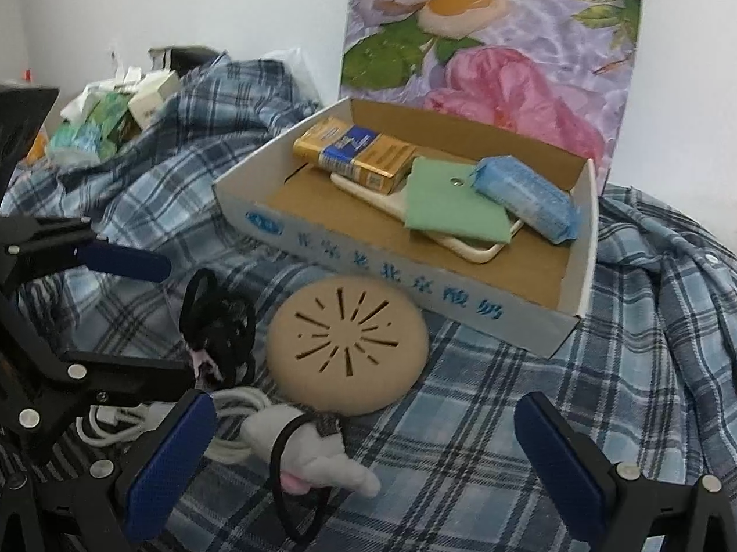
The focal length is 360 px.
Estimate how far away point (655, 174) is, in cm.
26.9
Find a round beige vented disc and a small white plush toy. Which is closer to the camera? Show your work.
Round beige vented disc: pixel (349, 341), depth ≈ 16.7 cm
Small white plush toy: pixel (313, 461), depth ≈ 11.8 cm
Compare the depths: 11.8 < 16.7
Closer to the camera: small white plush toy
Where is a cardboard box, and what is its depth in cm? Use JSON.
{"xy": [358, 244], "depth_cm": 18.4}
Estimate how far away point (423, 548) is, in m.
0.114
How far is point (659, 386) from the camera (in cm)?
14.4
